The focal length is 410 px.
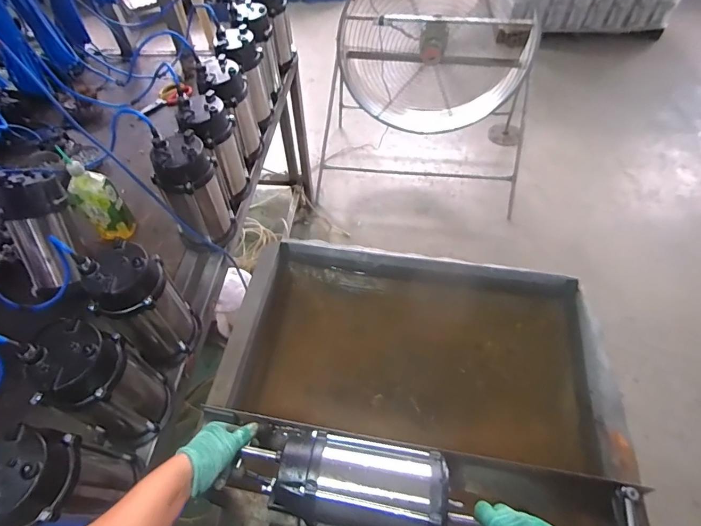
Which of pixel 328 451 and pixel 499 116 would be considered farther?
pixel 499 116

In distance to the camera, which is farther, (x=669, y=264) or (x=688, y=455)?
(x=669, y=264)

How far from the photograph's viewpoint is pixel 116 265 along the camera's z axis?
0.658 m

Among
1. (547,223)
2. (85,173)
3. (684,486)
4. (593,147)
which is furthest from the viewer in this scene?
(593,147)

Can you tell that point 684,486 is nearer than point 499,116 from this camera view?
Yes

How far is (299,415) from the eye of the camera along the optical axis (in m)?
0.973

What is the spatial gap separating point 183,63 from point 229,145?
2.076 ft

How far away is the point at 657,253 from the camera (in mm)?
1895

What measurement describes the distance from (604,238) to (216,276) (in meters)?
1.827

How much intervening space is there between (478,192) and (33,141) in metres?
1.820

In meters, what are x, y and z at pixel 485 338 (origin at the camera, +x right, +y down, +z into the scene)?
(0.333, 0.190, 1.043)

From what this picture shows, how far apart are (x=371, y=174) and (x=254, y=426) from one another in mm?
1746

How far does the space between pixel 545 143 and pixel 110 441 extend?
2.457 metres

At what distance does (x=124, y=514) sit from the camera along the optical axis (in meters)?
0.462

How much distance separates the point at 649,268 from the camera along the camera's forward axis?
1867 millimetres

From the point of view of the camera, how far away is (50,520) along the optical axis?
490mm

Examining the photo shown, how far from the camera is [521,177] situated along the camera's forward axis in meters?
2.236

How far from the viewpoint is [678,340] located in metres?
1.602

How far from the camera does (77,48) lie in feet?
3.131

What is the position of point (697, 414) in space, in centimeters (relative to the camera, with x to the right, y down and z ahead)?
(119.7, 52.9, 148.7)

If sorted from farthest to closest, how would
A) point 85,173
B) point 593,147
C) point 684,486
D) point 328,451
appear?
point 593,147 > point 684,486 > point 85,173 > point 328,451

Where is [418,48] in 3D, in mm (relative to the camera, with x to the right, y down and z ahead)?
(279, -902, 1763)

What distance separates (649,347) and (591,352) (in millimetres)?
1035
